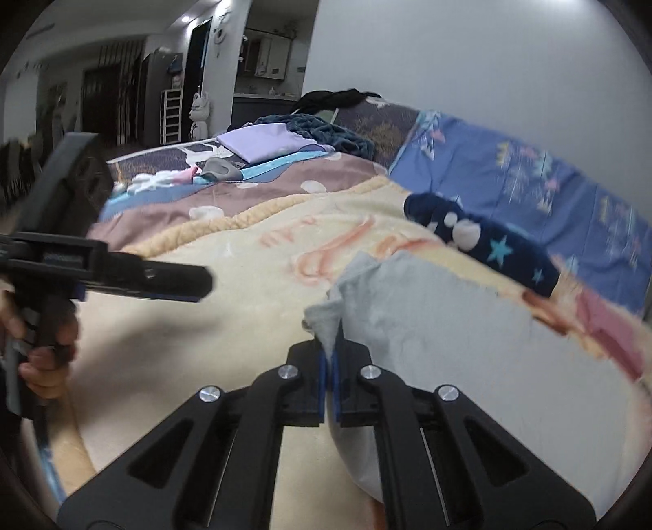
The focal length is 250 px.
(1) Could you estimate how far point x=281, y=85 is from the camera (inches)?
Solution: 116.5 inches.
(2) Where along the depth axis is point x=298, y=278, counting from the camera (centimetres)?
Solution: 26.3 centimetres.
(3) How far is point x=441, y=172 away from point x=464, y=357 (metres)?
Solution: 0.987 metres.
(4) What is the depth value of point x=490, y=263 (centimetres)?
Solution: 38.5 centimetres.
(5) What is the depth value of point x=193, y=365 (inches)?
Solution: 6.1 inches.
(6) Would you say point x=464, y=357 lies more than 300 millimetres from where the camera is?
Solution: No.
